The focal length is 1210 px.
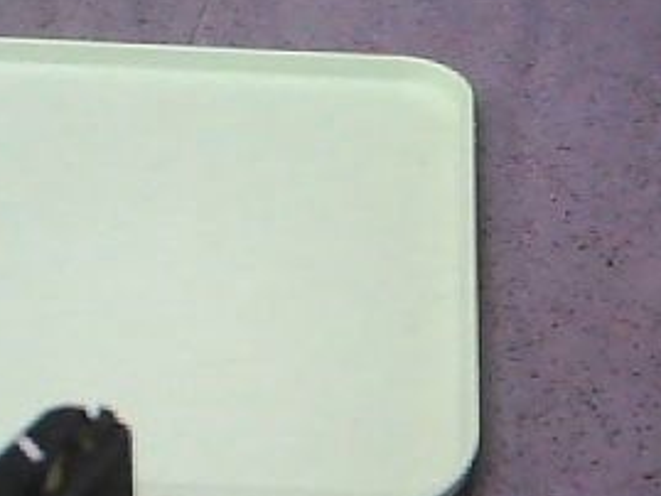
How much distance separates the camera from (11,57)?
558 millimetres

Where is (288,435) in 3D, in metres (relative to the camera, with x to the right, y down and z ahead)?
(-0.013, 0.057, 0.378)

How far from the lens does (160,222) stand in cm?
46.3

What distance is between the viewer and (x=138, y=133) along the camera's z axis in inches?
20.09

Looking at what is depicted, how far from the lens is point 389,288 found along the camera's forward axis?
1.415ft

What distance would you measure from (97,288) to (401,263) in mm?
109

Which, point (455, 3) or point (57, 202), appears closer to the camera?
point (57, 202)

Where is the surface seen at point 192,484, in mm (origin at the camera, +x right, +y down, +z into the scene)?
(-40, 69, 364)

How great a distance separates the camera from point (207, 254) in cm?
44.7

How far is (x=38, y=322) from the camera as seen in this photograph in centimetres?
41.9

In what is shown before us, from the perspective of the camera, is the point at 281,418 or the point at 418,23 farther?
the point at 418,23

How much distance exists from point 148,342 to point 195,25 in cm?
23.3

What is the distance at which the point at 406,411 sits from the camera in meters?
0.384

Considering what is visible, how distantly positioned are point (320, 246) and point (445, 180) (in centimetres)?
6.6

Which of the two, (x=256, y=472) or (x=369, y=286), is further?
(x=369, y=286)

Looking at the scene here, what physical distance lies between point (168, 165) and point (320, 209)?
69mm

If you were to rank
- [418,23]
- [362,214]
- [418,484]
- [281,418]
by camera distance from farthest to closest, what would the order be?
1. [418,23]
2. [362,214]
3. [281,418]
4. [418,484]

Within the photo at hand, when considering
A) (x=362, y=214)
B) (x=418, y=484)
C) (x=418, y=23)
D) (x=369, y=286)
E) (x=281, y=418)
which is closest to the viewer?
(x=418, y=484)

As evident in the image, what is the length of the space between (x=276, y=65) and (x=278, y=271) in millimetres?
143

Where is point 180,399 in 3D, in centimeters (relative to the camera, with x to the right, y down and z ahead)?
(-4.7, 4.7, 39.1)

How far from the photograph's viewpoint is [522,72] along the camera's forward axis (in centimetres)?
55.7

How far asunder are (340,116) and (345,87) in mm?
24

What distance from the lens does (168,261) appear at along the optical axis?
17.50 inches
